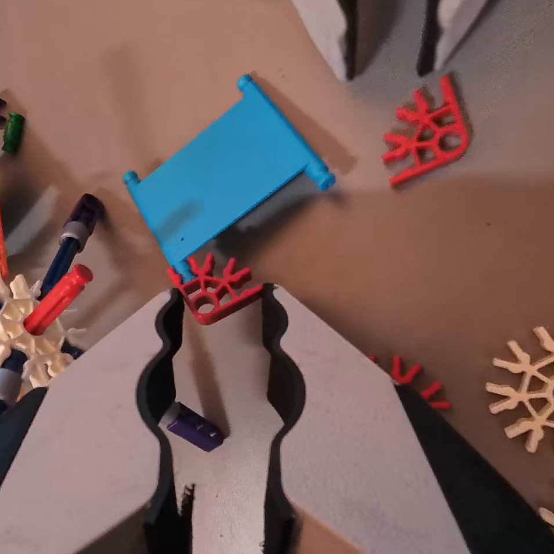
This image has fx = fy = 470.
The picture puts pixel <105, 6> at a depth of 204 millimeters.
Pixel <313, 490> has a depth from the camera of 70 millimeters.
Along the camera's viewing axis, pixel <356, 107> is 168 millimeters out.
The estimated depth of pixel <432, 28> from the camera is 140 millimeters.
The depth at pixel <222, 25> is 186 millimeters.
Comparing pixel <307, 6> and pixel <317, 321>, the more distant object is pixel <307, 6>.
